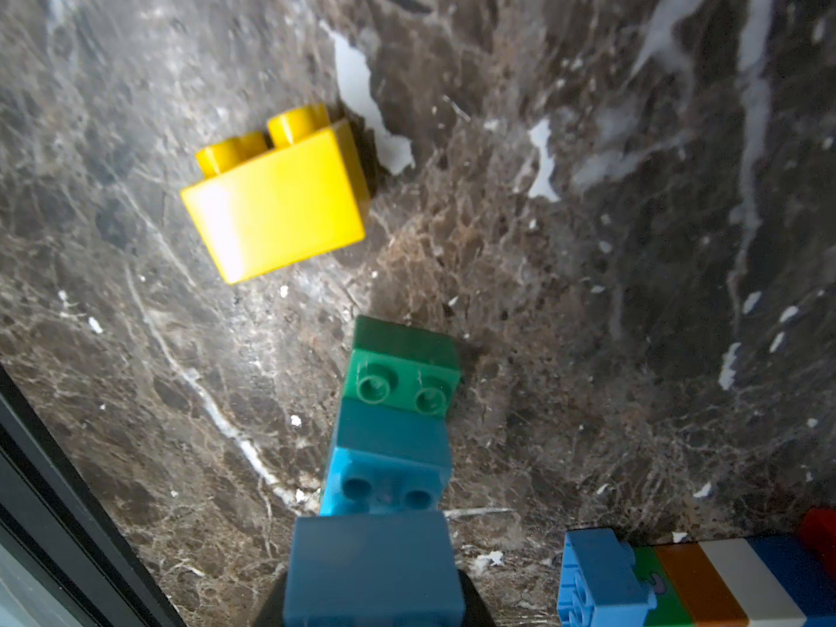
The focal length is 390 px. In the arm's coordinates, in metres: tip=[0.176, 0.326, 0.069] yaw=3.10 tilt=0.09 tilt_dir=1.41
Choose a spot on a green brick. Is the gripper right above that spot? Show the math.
Green brick: pixel (400, 370)
Where the gripper would land: (371, 585)
Gap right in the image ≈ 0.008 m
Gap up in the image ≈ 0.034 m
Image right, in the arm's axes = (cos(yaw), sin(yaw)) = (cos(3.10), sin(3.10)) = (-0.999, 0.042)
Image up, in the arm's axes = (-sin(yaw), cos(yaw)) = (-0.042, -0.999)
Move = gap right × image right + gap up × image up = 0.008 × (-0.999, 0.042) + 0.034 × (-0.042, -0.999) = (-0.009, -0.034) m
Goal = tip + move = (0.176, 0.326) + (-0.009, -0.034) = (0.167, 0.292) m
Length of the move = √((-0.009)² + (-0.034)²) = 0.035 m
Lined up (within 0.02 m)? 0.035 ≥ 0.02, so no
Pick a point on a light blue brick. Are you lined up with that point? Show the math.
Light blue brick: pixel (387, 462)
Where the gripper would land: (371, 585)
Gap right in the image ≈ 0.003 m
Gap up in the image ≈ 0.019 m
Image right, in the arm's axes = (cos(yaw), sin(yaw)) = (cos(3.10), sin(3.10)) = (-0.999, 0.042)
Image up, in the arm's axes = (-sin(yaw), cos(yaw)) = (-0.042, -0.999)
Move = gap right × image right + gap up × image up = 0.003 × (-0.999, 0.042) + 0.019 × (-0.042, -0.999) = (-0.004, -0.019) m
Goal = tip + move = (0.176, 0.326) + (-0.004, -0.019) = (0.172, 0.307) m
Length of the move = √((-0.004)² + (-0.019)²) = 0.019 m
Lined up (within 0.02 m)? 0.019 < 0.02, so yes
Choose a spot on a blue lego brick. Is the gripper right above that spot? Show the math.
Blue lego brick: pixel (371, 565)
Where the gripper would land: (371, 585)
Gap right in the image ≈ 0.000 m
Gap up in the image ≈ 0.024 m
Image right, in the arm's axes = (cos(yaw), sin(yaw)) = (cos(3.10), sin(3.10)) = (-0.999, 0.042)
Image up, in the arm's axes = (-sin(yaw), cos(yaw)) = (-0.042, -0.999)
Move = gap right × image right + gap up × image up = 0.000 × (-0.999, 0.042) + 0.024 × (-0.042, -0.999) = (-0.001, -0.024) m
Goal = tip + move = (0.176, 0.326) + (-0.001, -0.024) = (0.175, 0.302) m
Length of the move = √((-0.001)² + (-0.024)²) = 0.024 m
Lined up (within 0.02 m)? 0.024 ≥ 0.02, so no
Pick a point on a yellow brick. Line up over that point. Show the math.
Yellow brick: pixel (277, 194)
Where the gripper would land: (371, 585)
Gap right in the image ≈ -0.018 m
Gap up in the image ≈ 0.079 m
Image right, in the arm's axes = (cos(yaw), sin(yaw)) = (cos(3.10), sin(3.10)) = (-0.999, 0.042)
Image up, in the arm's axes = (-sin(yaw), cos(yaw)) = (-0.042, -0.999)
Move = gap right × image right + gap up × image up = -0.018 × (-0.999, 0.042) + 0.079 × (-0.042, -0.999) = (0.015, -0.080) m
Goal = tip + move = (0.176, 0.326) + (0.015, -0.080) = (0.191, 0.246) m
Length of the move = √(0.015² + (-0.080)²) = 0.081 m
Lined up before moving (within 0.02 m)? 0.081 ≥ 0.02, so no
